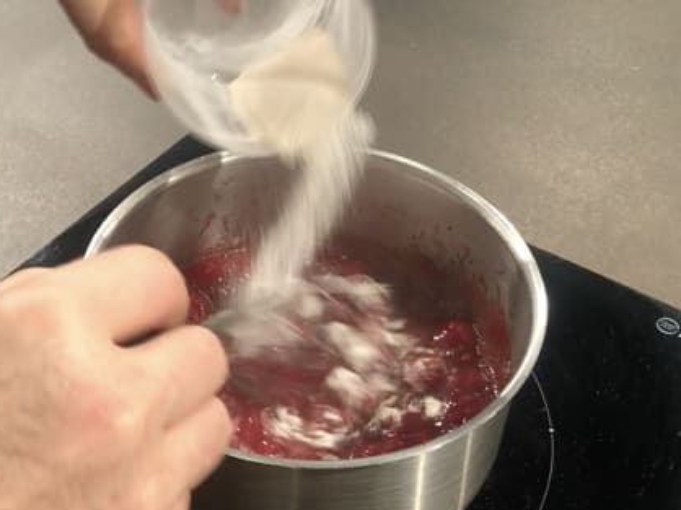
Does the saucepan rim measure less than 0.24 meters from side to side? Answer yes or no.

yes

